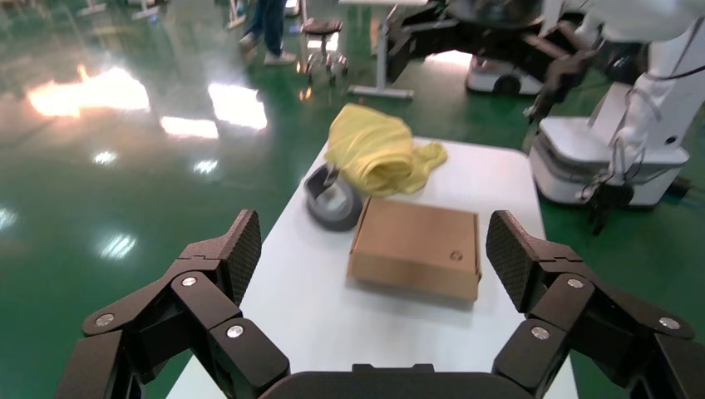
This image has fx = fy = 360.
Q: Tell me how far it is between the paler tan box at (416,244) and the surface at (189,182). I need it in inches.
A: about 77.9 inches
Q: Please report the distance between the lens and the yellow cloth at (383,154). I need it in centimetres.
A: about 92.0 centimetres
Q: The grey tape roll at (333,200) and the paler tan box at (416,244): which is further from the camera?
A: the grey tape roll
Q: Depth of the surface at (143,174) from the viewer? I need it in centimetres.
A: about 230.8 centimetres
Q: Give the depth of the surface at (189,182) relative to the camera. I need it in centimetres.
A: about 228.4 centimetres
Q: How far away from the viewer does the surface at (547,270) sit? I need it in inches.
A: about 4.5 inches
